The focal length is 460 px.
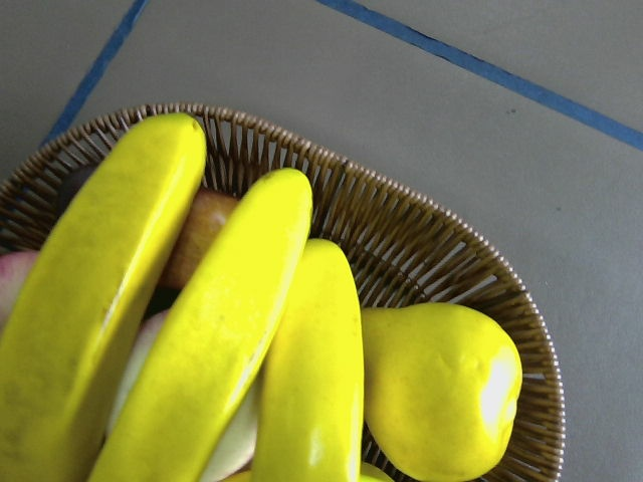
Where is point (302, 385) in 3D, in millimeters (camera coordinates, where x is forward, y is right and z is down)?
(160, -7, 50)

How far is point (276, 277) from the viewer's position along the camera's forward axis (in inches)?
7.04

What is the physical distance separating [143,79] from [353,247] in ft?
0.565

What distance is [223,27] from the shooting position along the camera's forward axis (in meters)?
0.298

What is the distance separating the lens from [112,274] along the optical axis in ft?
0.548

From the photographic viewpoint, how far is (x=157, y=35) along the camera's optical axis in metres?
0.299

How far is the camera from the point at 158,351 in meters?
0.163

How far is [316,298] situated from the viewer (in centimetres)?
18.2

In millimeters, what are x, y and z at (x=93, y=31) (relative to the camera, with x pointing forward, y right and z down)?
(302, -149, -136)

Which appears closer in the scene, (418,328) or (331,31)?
(418,328)

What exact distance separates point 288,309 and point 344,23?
7.94 inches

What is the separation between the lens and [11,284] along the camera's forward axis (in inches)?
7.72

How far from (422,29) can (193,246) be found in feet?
0.646

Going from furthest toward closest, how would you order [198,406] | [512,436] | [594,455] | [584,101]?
[584,101] > [594,455] > [512,436] > [198,406]

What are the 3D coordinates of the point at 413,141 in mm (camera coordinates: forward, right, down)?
(281, 55, -59)

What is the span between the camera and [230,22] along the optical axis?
29.8 centimetres

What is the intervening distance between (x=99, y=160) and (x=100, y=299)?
11.7 cm

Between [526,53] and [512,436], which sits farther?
[526,53]

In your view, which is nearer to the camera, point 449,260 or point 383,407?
point 383,407

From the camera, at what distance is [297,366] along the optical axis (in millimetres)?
164

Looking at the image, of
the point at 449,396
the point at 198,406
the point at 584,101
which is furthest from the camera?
the point at 584,101

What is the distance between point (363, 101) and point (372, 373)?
16.6 cm

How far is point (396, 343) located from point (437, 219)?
0.067 m
